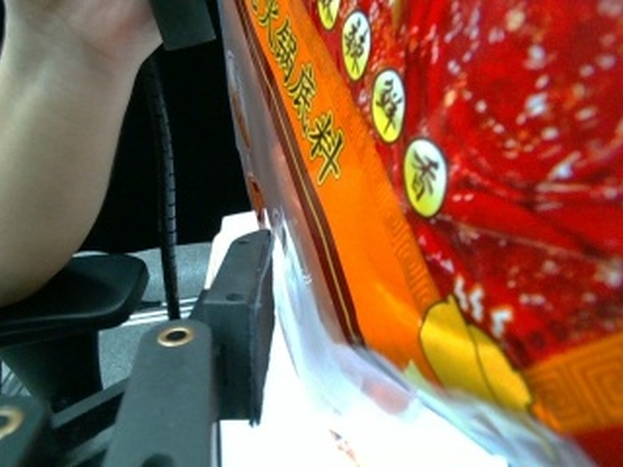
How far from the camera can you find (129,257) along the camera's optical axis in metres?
0.404

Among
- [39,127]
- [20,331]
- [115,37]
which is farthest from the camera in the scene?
[20,331]

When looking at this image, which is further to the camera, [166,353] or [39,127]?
[39,127]

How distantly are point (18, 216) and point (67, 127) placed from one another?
88 millimetres

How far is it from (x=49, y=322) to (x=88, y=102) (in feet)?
0.656

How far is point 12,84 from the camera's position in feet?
0.758

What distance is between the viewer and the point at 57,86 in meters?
0.222

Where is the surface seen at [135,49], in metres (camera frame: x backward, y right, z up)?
(-0.216, -0.091, 0.095)

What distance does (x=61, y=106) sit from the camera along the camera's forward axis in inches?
8.98

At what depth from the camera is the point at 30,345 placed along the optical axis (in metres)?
0.379

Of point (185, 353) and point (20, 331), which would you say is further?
point (20, 331)

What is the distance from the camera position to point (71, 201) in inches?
11.15

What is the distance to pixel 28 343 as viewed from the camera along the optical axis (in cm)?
35.0

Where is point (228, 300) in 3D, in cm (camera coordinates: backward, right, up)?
(-8.1, -1.6, -1.3)

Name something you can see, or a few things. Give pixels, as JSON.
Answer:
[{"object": "bag", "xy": [516, 176]}]

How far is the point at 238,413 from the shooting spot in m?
0.081

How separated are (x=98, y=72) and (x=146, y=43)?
0.101ft
